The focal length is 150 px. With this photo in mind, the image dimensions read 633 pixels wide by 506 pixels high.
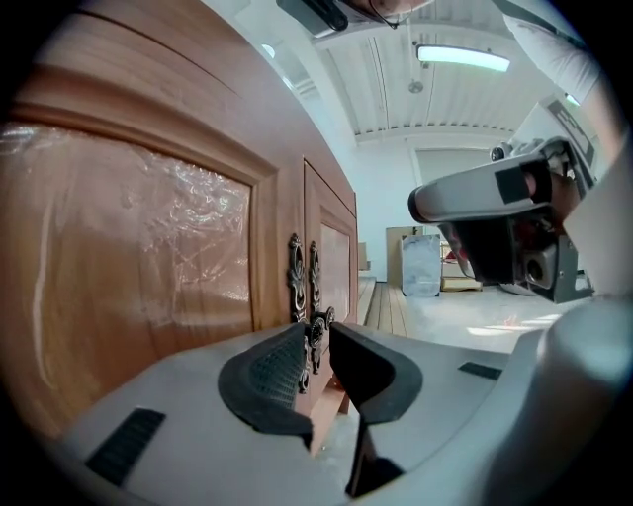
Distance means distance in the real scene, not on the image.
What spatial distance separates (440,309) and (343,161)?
304.5cm

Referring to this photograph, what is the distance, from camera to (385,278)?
253.0cm

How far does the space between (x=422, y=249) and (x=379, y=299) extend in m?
1.00

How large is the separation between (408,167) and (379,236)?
1.46m

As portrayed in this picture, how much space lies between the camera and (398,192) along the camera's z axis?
8.019 feet

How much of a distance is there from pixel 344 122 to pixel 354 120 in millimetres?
432

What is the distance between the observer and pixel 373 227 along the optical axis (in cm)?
262.9

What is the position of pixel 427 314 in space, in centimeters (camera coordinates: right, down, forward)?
(114.0, 65.8, 126.2)

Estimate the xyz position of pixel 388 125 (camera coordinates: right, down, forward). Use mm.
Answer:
(1385, -2420, 2224)

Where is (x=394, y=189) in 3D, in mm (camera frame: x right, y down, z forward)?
(1432, -1129, 2469)

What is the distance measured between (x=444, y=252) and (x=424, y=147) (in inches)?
81.37

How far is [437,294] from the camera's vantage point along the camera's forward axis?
171.6 cm

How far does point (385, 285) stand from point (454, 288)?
3.712 ft

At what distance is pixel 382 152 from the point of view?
99.30 inches

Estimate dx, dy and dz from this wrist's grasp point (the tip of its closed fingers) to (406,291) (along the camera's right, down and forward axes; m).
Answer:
(1.286, 0.525, 1.804)

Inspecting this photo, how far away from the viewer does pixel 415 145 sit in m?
2.27

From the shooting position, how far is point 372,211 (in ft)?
8.65

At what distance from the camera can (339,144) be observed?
286.0cm

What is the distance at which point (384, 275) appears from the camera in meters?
2.54
